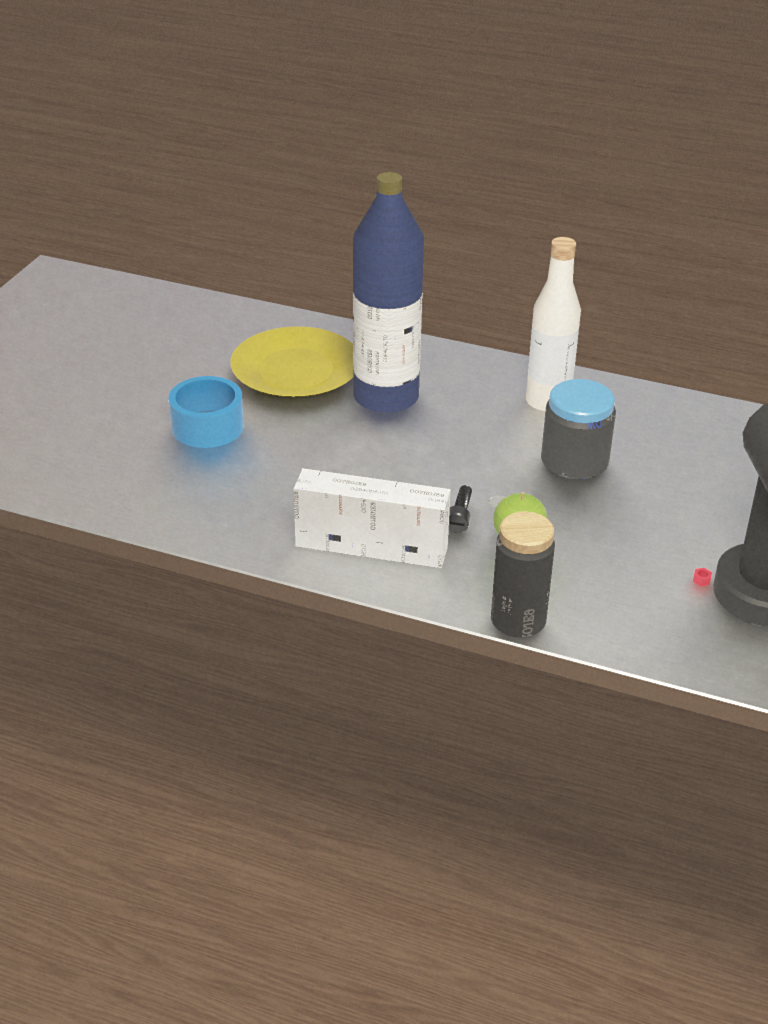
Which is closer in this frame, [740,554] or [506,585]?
[506,585]

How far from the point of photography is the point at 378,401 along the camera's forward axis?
6.112 feet

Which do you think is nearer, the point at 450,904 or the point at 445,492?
the point at 445,492

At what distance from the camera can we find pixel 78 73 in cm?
493.3

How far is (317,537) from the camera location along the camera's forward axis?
163.6cm

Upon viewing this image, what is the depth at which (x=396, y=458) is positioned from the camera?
1791 millimetres

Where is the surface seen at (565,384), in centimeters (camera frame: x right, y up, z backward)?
(22.3, 15.7, -174.7)

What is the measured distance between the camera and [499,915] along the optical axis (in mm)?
2224

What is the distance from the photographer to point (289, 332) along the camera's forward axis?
78.77 inches

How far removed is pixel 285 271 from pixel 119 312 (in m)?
1.816

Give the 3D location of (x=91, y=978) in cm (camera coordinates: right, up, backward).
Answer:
(-43.7, -69.7, -212.7)

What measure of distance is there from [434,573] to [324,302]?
219.5 cm

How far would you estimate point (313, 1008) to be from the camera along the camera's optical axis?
6.864 ft

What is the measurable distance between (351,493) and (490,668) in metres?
1.132

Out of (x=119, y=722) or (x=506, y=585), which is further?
(x=119, y=722)

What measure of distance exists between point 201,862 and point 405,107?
10.226ft

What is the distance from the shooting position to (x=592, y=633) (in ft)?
5.060

